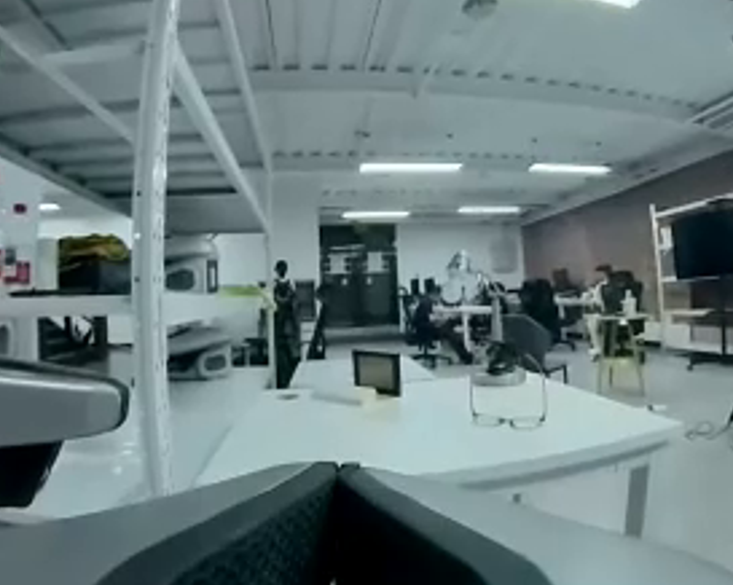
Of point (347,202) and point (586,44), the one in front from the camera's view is point (586,44).
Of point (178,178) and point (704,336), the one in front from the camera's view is point (178,178).
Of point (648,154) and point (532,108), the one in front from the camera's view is point (532,108).
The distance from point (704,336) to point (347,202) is 460 cm.
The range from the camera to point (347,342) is 510 cm.
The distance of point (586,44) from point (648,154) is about 305 cm.
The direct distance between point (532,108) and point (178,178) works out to 378 cm.
